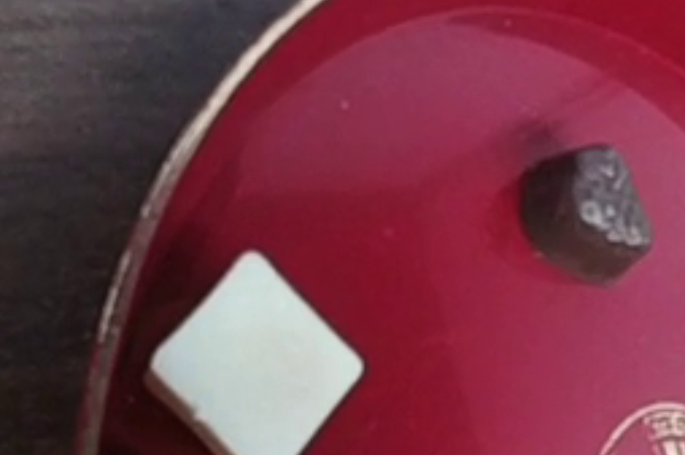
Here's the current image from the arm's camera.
Is the white cube at (252, 372) too wide for gripper fingers that max out at 5 centimeters?

No.

left or right: which way does the white cube at (252, 372) go to reach the chocolate at (583, 216)?

Right.

Does the chocolate at (583, 216) need to move down or up in the image so that it reaches the white cube at (252, 372)?

Down.

